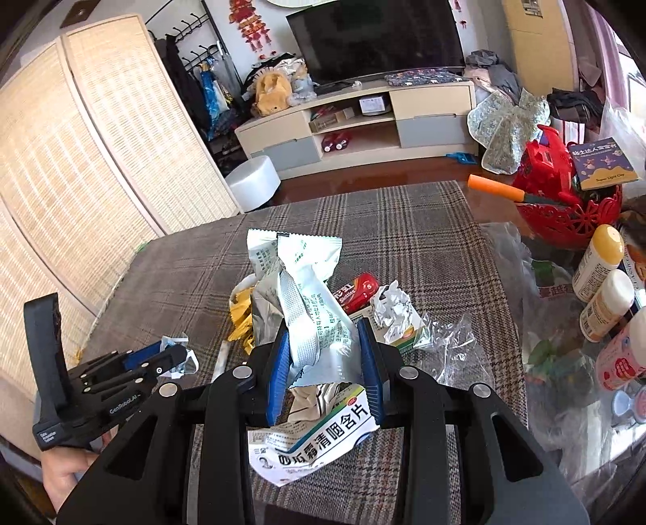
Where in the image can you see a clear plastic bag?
(456, 347)

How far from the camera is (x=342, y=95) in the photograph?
1152 millimetres

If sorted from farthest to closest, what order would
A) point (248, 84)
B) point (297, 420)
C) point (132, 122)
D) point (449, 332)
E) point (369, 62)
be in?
1. point (248, 84)
2. point (369, 62)
3. point (132, 122)
4. point (449, 332)
5. point (297, 420)

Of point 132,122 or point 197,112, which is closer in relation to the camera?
point 132,122

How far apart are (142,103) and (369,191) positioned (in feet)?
3.473

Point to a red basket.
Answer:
(565, 214)

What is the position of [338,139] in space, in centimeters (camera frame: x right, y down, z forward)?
(10.4, -82.7, 147.4)

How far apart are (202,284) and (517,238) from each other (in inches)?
24.99

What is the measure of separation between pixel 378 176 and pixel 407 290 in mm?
1154

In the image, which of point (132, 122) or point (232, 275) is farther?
point (132, 122)

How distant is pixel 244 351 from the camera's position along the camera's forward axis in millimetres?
316

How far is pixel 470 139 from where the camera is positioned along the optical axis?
1.117 metres

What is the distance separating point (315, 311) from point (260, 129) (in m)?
1.566

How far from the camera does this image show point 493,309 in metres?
0.238

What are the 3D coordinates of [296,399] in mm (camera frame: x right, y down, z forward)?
(-25, 132, 221)

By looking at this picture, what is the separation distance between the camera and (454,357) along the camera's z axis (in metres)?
0.218

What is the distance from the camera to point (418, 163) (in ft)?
4.225

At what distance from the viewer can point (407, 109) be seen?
109.6cm

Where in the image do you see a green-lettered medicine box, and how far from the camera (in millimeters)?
(319, 440), 169 millimeters

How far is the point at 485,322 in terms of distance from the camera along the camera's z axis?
235 millimetres
